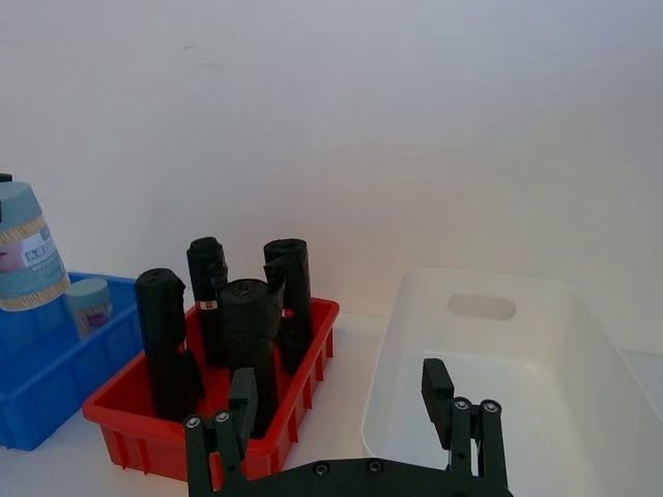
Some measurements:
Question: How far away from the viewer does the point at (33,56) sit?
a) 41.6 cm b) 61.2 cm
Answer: b) 61.2 cm

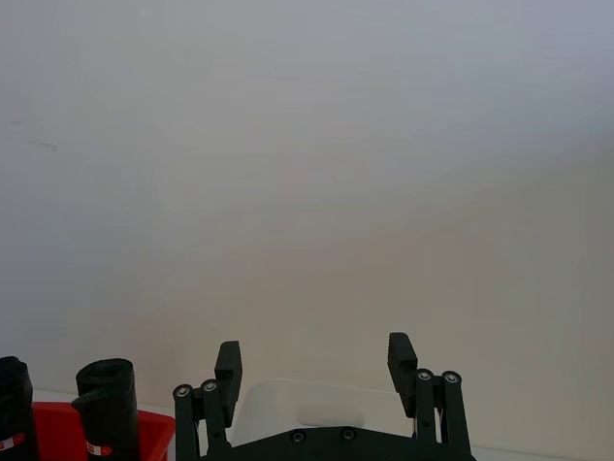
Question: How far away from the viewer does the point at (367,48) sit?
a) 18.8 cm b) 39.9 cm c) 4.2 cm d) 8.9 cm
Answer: b) 39.9 cm

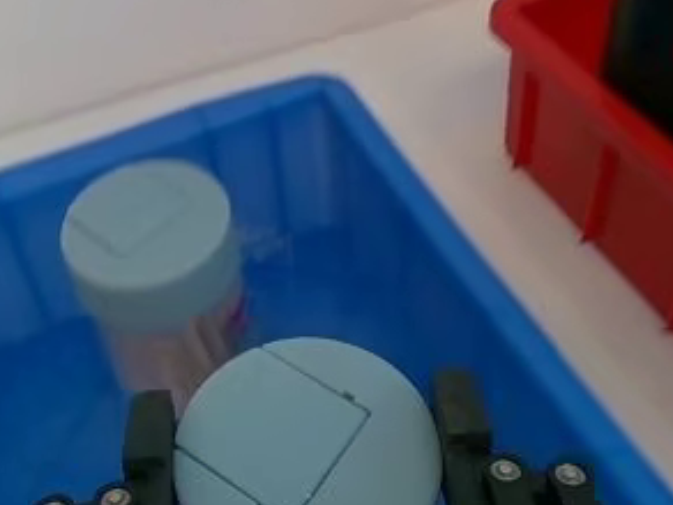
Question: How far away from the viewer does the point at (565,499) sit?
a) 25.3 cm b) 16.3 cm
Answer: b) 16.3 cm

